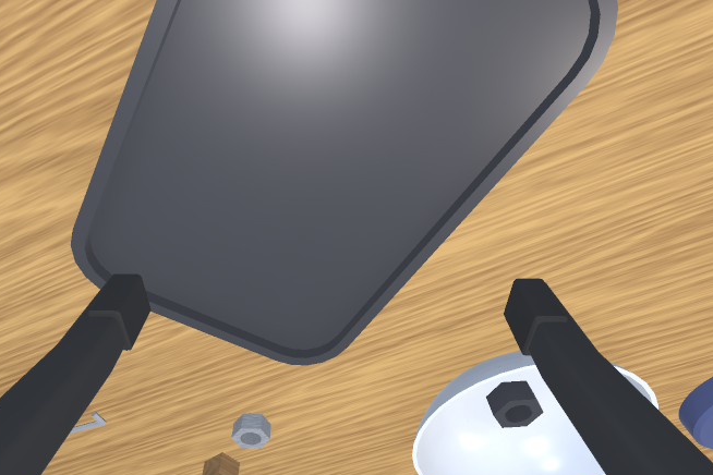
Prompt: I need the approach-axis distance from the fingertips to the bowl at (x=497, y=454). (Unit: inches) Roughly is fine.
Response: approximately 5 in

Prompt: How far in front of the tool tip does the nut at (x=511, y=398) sit along the gripper's axis, ignoring sideways offset? (Unit: inches) Roughly is fine.
Response: approximately 4 in

Prompt: how much further does the gripper need to advance to be level with the cube at (x=220, y=473)
(Unit: inches) Roughly is fine.
Response: approximately 4 in

Prompt: What's the remaining forward stroke to the hex key at (x=92, y=424)? (Unit: inches) Roughly is fine.
Response: approximately 4 in

